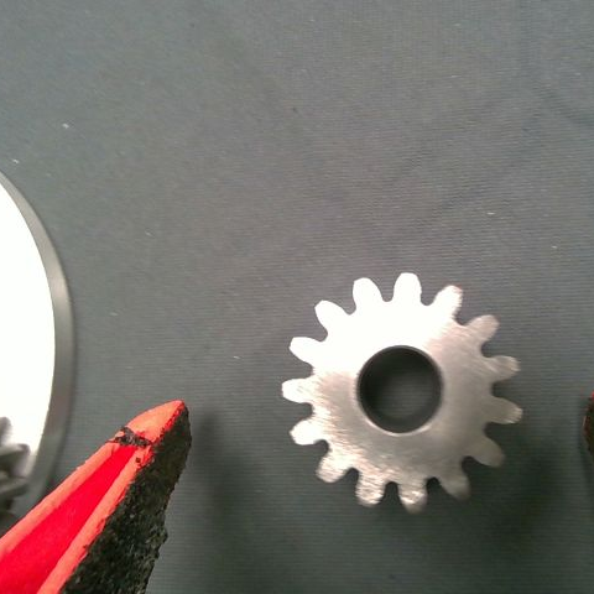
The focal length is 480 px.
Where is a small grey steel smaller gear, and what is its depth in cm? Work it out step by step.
Pixel: (385, 457)
Opposite edges: (391, 300), (415, 510)
Span in the image = sqrt((415 - 391)^2 + (510 - 300)^2) = 211 px
Physical span: about 3.7 cm
Distance = focal length * physical span / span in the image = 480 * 3.7 / 211 = 8.4 cm
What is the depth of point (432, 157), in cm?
11.4
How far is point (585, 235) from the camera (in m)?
0.108
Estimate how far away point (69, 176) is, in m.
0.124
